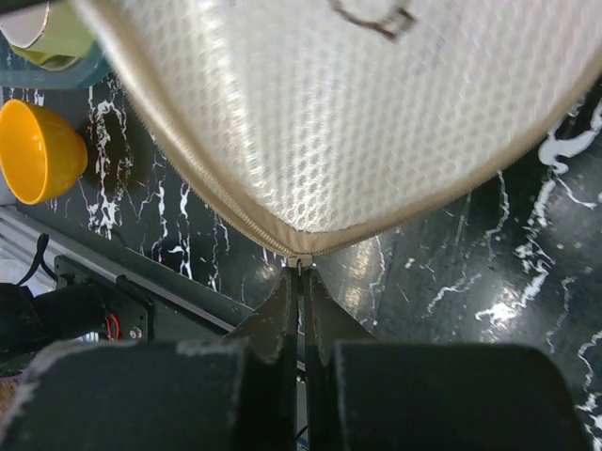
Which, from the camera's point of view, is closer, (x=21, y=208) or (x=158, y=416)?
(x=158, y=416)

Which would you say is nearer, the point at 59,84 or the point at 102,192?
the point at 59,84

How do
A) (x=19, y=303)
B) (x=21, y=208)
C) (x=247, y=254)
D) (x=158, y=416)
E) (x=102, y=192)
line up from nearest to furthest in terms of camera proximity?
1. (x=158, y=416)
2. (x=247, y=254)
3. (x=19, y=303)
4. (x=102, y=192)
5. (x=21, y=208)

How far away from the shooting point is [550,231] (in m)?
0.21

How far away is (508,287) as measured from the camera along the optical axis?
224 millimetres

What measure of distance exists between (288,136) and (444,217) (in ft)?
0.49

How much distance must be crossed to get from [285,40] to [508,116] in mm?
78

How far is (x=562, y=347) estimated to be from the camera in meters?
0.21

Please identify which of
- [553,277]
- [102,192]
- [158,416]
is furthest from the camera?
[102,192]

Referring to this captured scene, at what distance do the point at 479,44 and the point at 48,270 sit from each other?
55.0cm

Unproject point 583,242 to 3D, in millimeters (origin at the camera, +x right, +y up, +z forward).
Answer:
(153, -7, 200)

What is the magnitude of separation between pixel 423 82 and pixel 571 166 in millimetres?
129

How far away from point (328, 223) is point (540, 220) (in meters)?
0.15

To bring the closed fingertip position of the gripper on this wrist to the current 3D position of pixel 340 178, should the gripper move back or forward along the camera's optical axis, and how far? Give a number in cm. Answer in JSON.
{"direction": "back", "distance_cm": 2.1}

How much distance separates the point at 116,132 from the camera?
0.40 meters

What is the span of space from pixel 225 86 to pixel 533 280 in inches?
8.02

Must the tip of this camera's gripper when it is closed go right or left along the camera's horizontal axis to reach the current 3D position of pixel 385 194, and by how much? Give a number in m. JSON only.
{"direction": "right", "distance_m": 0.031}

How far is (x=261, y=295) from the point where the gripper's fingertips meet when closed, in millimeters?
186

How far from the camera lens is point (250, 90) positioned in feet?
0.38

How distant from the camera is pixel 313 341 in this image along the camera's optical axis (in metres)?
0.08

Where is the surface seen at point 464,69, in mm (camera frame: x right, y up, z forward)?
(53, 53, 121)

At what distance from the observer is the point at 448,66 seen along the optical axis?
121 millimetres

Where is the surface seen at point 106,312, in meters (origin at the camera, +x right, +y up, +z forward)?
(-0.240, -0.101, 0.443)

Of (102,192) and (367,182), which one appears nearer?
(367,182)

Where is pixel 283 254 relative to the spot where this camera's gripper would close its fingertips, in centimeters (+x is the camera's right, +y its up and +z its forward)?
(-0.6, 1.0, -1.6)

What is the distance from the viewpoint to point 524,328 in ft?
0.73

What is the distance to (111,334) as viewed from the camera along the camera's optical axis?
45.3 centimetres
